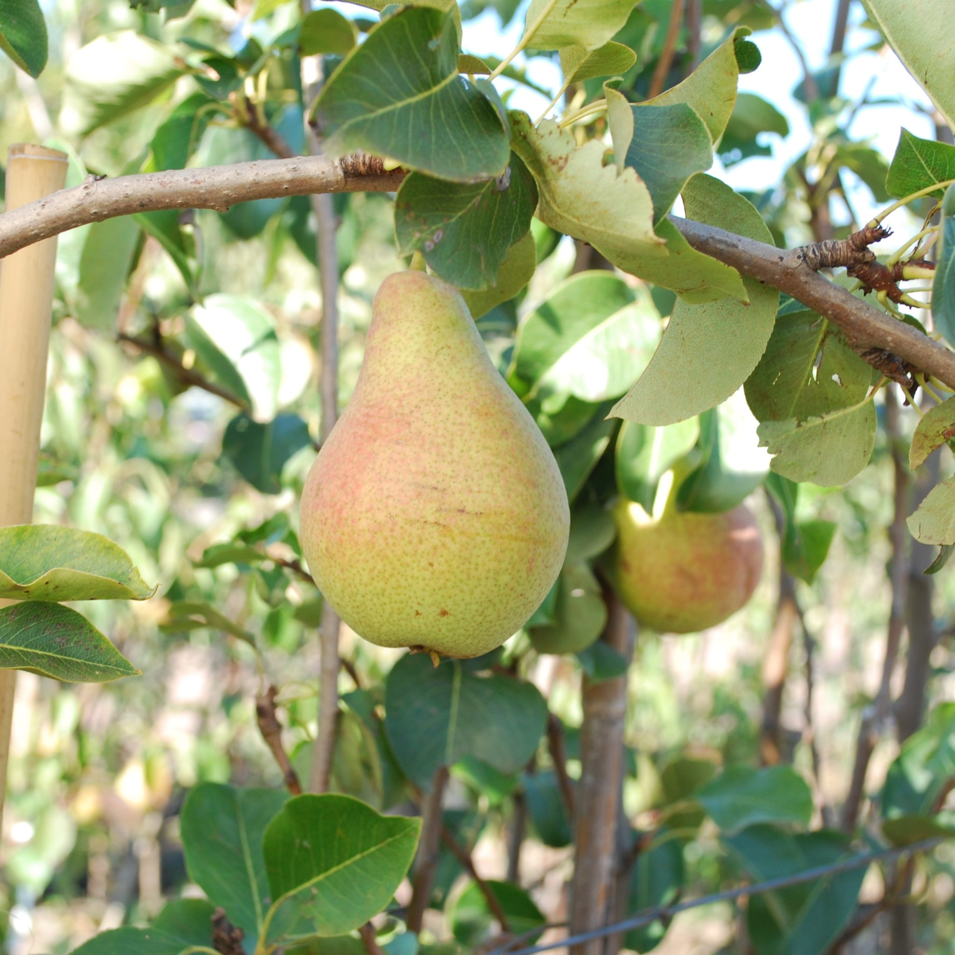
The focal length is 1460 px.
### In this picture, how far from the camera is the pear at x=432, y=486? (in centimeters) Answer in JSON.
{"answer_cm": 38.1}

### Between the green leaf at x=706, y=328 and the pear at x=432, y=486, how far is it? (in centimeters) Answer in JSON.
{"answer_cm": 8.5}

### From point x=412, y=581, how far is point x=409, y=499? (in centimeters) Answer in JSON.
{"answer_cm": 2.1}

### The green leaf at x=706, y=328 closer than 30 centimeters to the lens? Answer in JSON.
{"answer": false}

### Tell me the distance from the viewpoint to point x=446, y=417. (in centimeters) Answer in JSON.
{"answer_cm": 39.8}

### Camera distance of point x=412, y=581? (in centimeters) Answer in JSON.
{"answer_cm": 38.0}

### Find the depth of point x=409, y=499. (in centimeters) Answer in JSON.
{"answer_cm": 38.0}

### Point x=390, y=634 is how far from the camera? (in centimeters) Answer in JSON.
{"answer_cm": 39.1}

